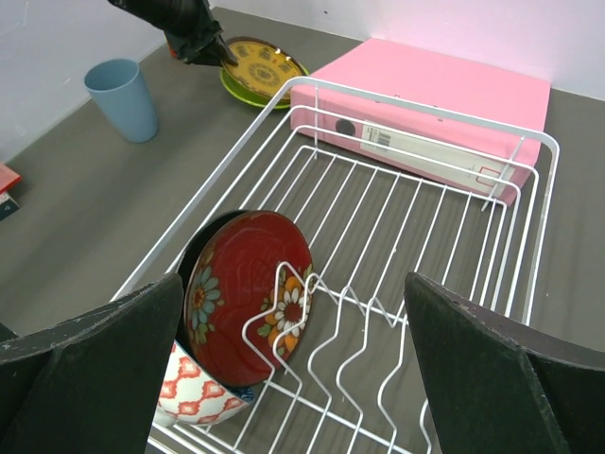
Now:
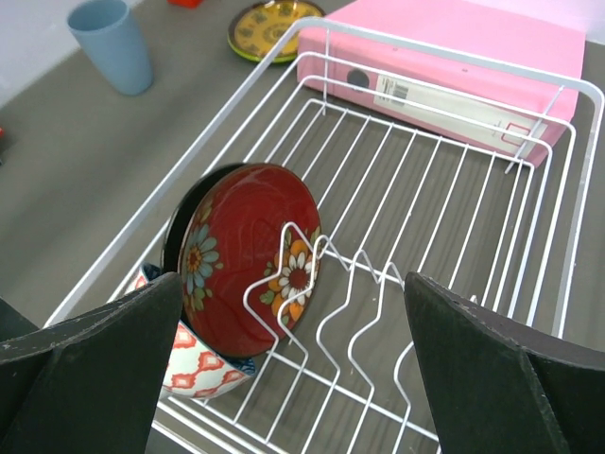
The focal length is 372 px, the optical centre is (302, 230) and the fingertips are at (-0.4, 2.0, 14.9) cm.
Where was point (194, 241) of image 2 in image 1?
[199, 281]
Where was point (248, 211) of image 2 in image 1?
[246, 252]
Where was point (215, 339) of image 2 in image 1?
[216, 369]
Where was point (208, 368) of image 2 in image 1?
[211, 396]
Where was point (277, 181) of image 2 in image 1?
[273, 226]
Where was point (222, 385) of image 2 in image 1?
[223, 412]
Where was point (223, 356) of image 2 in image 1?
[224, 385]
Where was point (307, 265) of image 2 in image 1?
[300, 299]
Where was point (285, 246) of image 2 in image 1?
[280, 283]
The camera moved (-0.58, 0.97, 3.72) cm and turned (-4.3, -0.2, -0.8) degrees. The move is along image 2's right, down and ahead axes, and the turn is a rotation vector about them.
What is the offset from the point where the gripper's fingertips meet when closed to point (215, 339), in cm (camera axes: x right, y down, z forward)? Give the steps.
Match in image 1: (216, 369)
Lens distortion: small
With the camera's turn undone = (216, 369) rotated by (4.3, 0.2, 0.8) degrees = (218, 337)
Shift in x = 218 - 215 = 3 px, too small to triangulate
Depth ~ 27.5 cm
Right of the camera = (x - centre x) * depth / focal length = (215 - 302) * 27.5 / 372 = -6.4 cm
Down from the camera = (y - centre y) * depth / focal length = (339 - 230) * 27.5 / 372 = 8.1 cm
Offset = (right, down, depth) - fingertips = (-6.4, 8.1, 27.5) - (-0.4, 2.0, 14.9) = (-6.0, 6.1, 12.6) cm
Between the fingers? no
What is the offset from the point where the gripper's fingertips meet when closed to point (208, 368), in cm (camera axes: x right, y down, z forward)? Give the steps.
Match in image 1: (211, 396)
Lens distortion: small
With the camera's turn undone = (211, 396) rotated by (4.3, 0.2, 0.8) degrees = (213, 362)
Shift in y = 362 - 368 = -6 px, too small to triangulate
Depth ~ 23.1 cm
Right of the camera = (x - centre x) * depth / focal length = (208 - 302) * 23.1 / 372 = -5.8 cm
Down from the camera = (y - centre y) * depth / focal length = (368 - 230) * 23.1 / 372 = 8.6 cm
Offset = (right, down, depth) - fingertips = (-5.8, 8.6, 23.1) - (-0.4, 2.0, 14.9) = (-5.4, 6.6, 8.2) cm
Between the fingers? no
